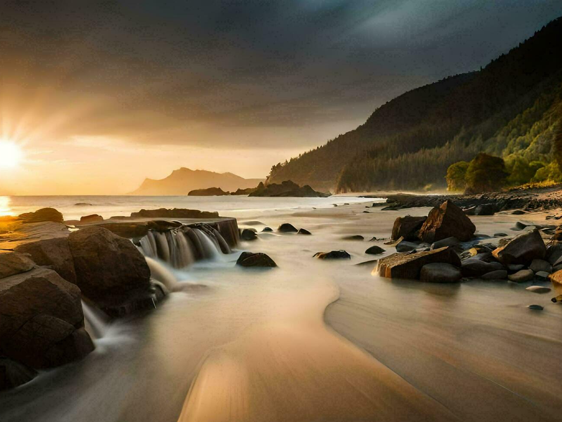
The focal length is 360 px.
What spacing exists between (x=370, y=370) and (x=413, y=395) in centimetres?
64

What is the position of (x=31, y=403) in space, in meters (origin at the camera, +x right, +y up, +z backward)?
(-2.48, -1.92, -3.64)

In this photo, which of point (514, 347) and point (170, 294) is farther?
point (170, 294)

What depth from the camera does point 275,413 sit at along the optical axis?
321 centimetres

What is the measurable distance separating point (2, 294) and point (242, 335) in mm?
2959

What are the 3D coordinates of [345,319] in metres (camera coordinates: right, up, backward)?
(1.05, -1.77, -5.85)

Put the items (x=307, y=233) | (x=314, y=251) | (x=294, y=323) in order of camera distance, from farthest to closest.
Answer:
(x=307, y=233) → (x=314, y=251) → (x=294, y=323)

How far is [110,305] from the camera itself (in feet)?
20.8

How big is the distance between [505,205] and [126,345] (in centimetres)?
3159

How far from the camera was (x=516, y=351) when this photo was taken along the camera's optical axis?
13.9 ft

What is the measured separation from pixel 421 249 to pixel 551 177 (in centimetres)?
6724

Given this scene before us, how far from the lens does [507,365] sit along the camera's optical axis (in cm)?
387

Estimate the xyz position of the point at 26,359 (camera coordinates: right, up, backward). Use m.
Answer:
(-2.85, -1.66, -4.12)

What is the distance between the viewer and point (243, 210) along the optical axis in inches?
2123

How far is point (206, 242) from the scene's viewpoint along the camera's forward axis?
41.4 feet

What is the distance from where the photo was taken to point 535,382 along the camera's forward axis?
3498 millimetres

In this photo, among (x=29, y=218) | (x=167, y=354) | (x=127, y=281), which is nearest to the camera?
(x=167, y=354)

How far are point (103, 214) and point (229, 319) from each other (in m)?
43.1

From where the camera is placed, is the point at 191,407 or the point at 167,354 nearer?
the point at 191,407

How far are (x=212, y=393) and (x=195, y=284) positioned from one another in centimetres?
543

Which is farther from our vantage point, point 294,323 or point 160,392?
point 294,323

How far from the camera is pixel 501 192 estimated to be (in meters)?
60.0

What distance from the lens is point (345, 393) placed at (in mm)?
3467
